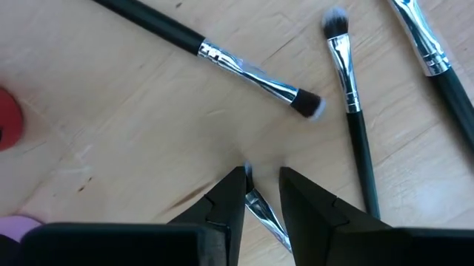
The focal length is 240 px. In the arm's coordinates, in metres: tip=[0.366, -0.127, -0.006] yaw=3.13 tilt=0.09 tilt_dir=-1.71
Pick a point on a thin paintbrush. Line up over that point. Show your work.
Thin paintbrush: pixel (440, 73)
Where the gripper would land: (260, 174)
Gap right in the image ≈ 0.069 m
Gap up in the image ≈ 0.046 m
Image right, in the arm's axes = (cos(yaw), sin(yaw)) = (cos(3.13), sin(3.13)) = (-1.000, 0.012)
Image up, in the arm's axes = (-sin(yaw), cos(yaw)) = (-0.012, -1.000)
Move = gap right * image right + gap up * image up = 0.069 * (-1.000, 0.012) + 0.046 * (-0.012, -1.000) = (-0.070, -0.045) m
Target = tip + move = (0.366, -0.127) + (-0.070, -0.045) = (0.296, -0.172) m
Length of the move = sqrt((-0.070)^2 + (-0.045)^2) = 0.083 m
Lined up to begin with (within 0.02 m)? 0.083 >= 0.02, so no
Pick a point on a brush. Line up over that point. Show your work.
Brush: pixel (335, 18)
Where the gripper would land: (260, 174)
Gap right in the image ≈ 0.027 m
Gap up in the image ≈ 0.066 m
Image right, in the arm's axes = (cos(yaw), sin(yaw)) = (cos(3.13), sin(3.13)) = (-1.000, 0.012)
Image up, in the arm's axes = (-sin(yaw), cos(yaw)) = (-0.012, -1.000)
Move = gap right * image right + gap up * image up = 0.027 * (-1.000, 0.012) + 0.066 * (-0.012, -1.000) = (-0.028, -0.066) m
Target = tip + move = (0.366, -0.127) + (-0.028, -0.066) = (0.338, -0.193) m
Length of the move = sqrt((-0.028)^2 + (-0.066)^2) = 0.072 m
Lined up to begin with (within 0.02 m)? 0.072 >= 0.02, so no
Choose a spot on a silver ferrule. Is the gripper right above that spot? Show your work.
Silver ferrule: pixel (426, 46)
Where the gripper would land: (260, 174)
Gap right in the image ≈ 0.063 m
Gap up in the image ≈ 0.056 m
Image right, in the arm's axes = (cos(yaw), sin(yaw)) = (cos(3.13), sin(3.13)) = (-1.000, 0.012)
Image up, in the arm's axes = (-sin(yaw), cos(yaw)) = (-0.012, -1.000)
Move = gap right * image right + gap up * image up = 0.063 * (-1.000, 0.012) + 0.056 * (-0.012, -1.000) = (-0.064, -0.055) m
Target = tip + move = (0.366, -0.127) + (-0.064, -0.055) = (0.302, -0.182) m
Length of the move = sqrt((-0.064)^2 + (-0.055)^2) = 0.084 m
Lined up (within 0.02 m)? 0.084 >= 0.02, so no
